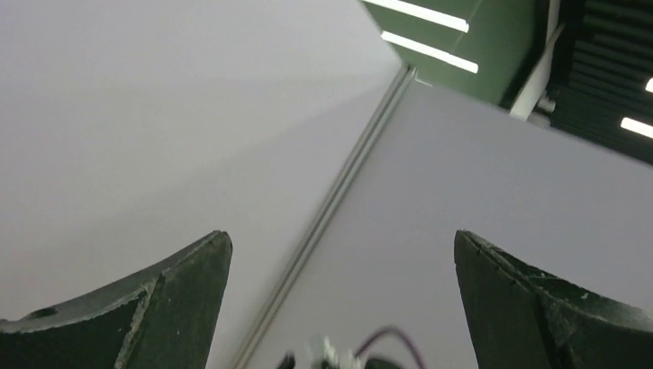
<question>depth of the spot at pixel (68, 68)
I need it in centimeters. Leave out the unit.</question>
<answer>42.1</answer>
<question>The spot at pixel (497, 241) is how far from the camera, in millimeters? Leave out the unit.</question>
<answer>776</answer>
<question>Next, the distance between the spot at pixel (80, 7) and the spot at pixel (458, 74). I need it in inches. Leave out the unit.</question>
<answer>109.2</answer>
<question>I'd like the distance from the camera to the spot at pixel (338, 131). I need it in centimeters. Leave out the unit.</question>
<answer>87.2</answer>
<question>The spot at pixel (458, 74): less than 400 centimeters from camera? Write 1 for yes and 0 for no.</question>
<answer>1</answer>
